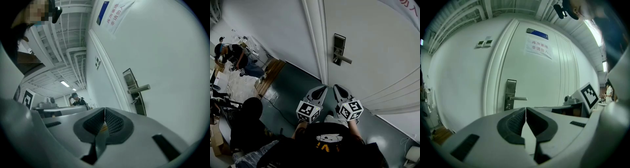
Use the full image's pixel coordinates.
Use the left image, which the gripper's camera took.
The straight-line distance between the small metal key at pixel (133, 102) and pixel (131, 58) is 25.4 cm.
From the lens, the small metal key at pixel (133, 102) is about 26.5 cm away.
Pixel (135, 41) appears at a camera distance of 18.6 cm.
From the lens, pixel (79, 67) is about 194.4 cm away.
